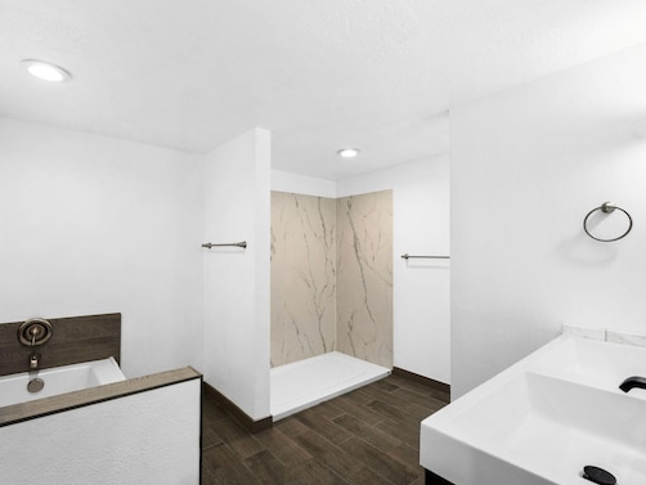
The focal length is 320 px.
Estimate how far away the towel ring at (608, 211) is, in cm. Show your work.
Edges: (582, 222), (634, 222)
Physical size ~ 22.9 cm
Apparent size = 634 - 582 = 52 px
Depth = focal length * physical size / apparent size = 320 * 22.9 / 52 = 140.9 cm
